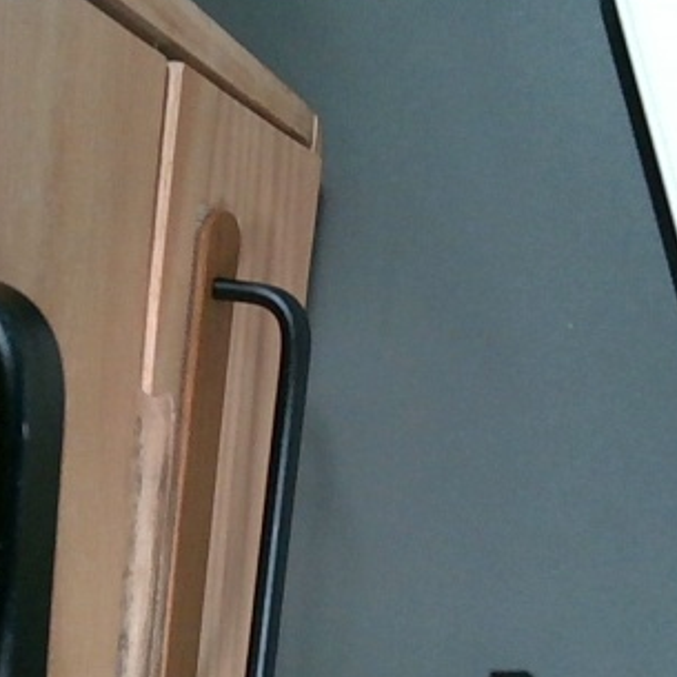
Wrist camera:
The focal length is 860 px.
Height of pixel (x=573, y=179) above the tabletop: 0 inches
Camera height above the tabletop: 15 inches
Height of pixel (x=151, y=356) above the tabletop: 7 inches
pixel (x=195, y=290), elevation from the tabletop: 6 inches
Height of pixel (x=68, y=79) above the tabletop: 9 inches
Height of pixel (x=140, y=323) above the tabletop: 7 inches
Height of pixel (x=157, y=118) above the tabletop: 7 inches
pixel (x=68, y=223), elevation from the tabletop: 8 inches
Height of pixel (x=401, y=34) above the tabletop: 0 inches
